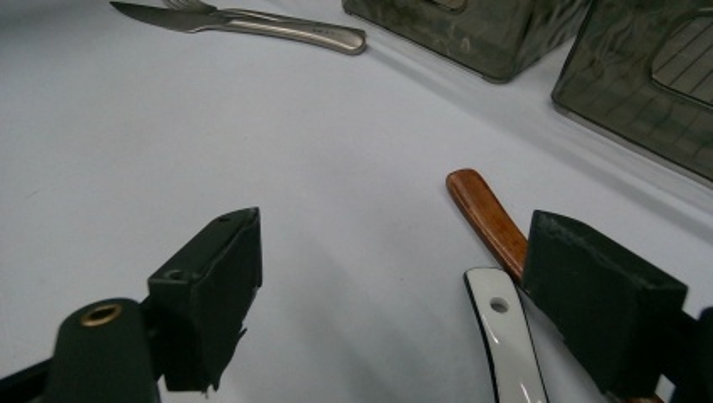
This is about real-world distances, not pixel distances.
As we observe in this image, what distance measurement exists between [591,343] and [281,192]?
13.3 centimetres

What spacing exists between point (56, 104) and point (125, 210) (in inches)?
4.72

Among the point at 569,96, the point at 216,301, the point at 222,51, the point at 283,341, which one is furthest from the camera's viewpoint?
the point at 222,51

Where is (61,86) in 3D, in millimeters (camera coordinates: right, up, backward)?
(-197, 77, -242)

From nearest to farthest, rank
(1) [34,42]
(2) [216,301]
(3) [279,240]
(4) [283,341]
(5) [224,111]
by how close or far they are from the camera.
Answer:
(2) [216,301] < (4) [283,341] < (3) [279,240] < (5) [224,111] < (1) [34,42]

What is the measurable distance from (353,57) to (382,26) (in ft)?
0.133

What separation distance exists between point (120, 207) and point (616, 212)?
8.79 inches

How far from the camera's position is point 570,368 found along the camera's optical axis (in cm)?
11.9

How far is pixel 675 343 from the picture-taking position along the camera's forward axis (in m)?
0.063

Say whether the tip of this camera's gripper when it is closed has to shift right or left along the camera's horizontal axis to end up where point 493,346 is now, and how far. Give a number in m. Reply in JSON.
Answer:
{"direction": "right", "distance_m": 0.033}

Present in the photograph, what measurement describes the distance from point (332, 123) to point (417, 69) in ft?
0.230

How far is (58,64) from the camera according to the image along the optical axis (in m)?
0.260

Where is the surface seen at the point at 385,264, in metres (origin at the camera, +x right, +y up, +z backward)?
(0.012, -0.025, -0.145)

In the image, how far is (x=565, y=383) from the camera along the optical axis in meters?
0.116

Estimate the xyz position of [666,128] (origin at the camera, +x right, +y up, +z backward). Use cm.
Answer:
(13.7, 3.2, -16.0)

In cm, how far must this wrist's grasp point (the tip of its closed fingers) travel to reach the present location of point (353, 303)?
4.0

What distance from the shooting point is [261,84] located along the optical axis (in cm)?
22.9

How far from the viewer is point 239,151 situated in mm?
191

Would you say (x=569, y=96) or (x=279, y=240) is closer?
(x=279, y=240)

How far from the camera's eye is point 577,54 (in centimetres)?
17.2

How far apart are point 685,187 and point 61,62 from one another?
38.4 centimetres

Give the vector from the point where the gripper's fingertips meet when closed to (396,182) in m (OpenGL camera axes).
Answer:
(0.010, 0.016, -0.059)

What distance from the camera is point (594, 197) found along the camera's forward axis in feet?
0.522

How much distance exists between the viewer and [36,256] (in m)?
0.158

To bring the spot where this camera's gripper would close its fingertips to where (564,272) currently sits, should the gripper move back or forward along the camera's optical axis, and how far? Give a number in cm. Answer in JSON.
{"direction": "back", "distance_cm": 2.9}

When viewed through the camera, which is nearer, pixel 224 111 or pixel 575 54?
pixel 575 54

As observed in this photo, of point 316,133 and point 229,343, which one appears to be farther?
point 316,133
